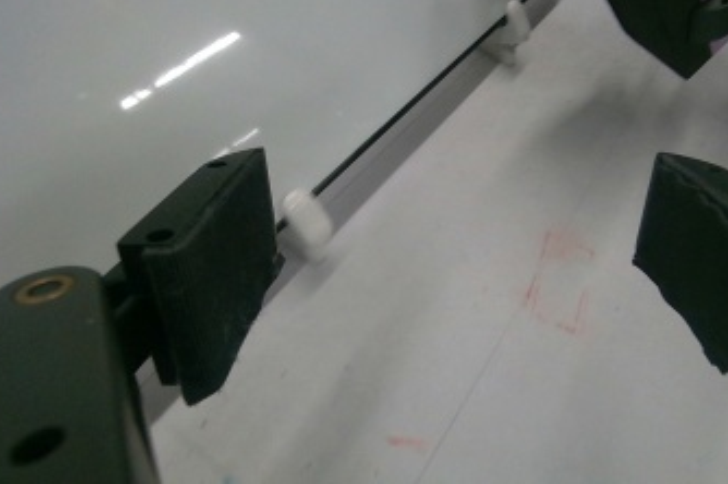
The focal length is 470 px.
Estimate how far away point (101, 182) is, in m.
0.124
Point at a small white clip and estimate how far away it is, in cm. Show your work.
Position in the image: (306, 234)
Edge pixels: (286, 225), (332, 225)
Size in the image = 332 - 286 = 46 px
True size ~ 1.6 cm
Distance = focal length * true size / size in the image = 470 * 1.6 / 46 = 16.3 cm
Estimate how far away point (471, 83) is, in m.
0.266
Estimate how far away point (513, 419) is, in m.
0.173
